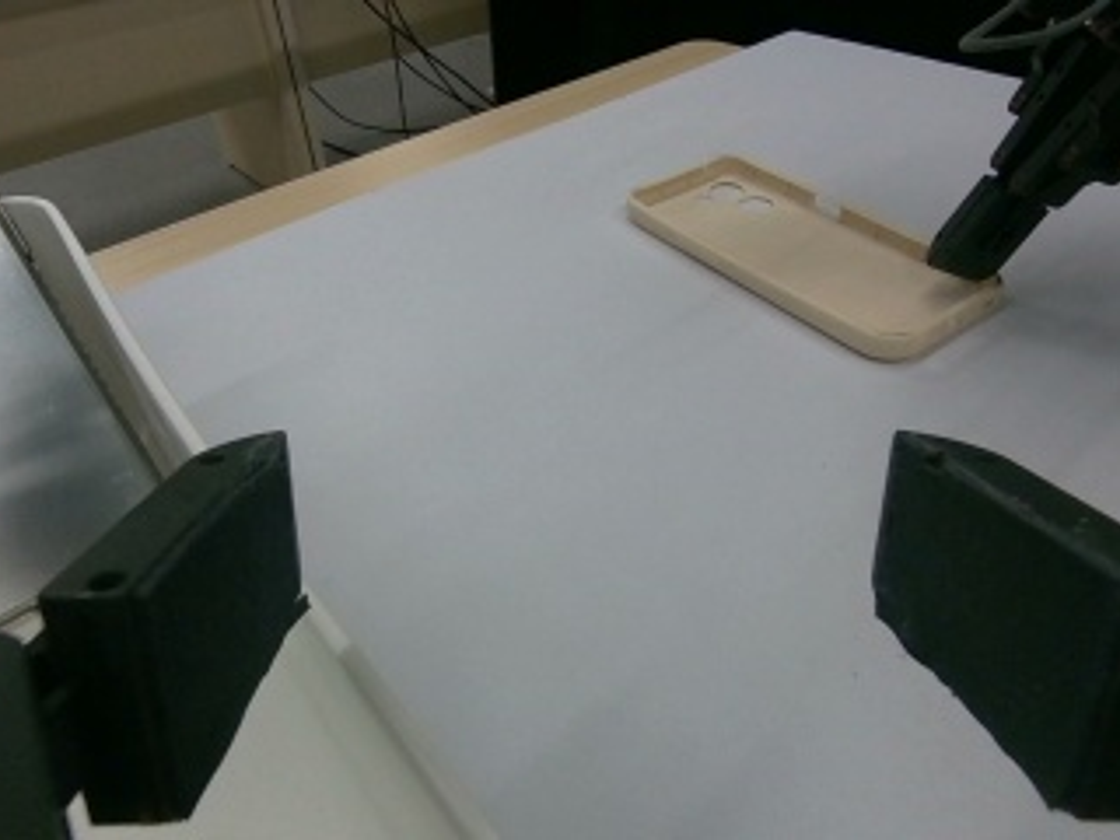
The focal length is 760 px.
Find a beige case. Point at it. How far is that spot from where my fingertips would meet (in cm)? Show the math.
Where the fingertips would meet: pixel (592, 471), depth: about 11.4 cm
Beige case: pixel (806, 257), depth: about 35.8 cm
Forward = object depth - fingertip depth = 35.8 - 11.4 = 24.4 cm
Right of the fingertips: about 12.2 cm
Down from the fingertips: about -8.5 cm
Total distance = sqrt(forward^2 + right^2 + down^2) = sqrt(24.4^2 + 12.2^2 + (-8.5)^2) = 28.6 cm
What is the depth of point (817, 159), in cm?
43.7
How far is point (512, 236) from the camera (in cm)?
39.1
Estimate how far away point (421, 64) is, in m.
1.936
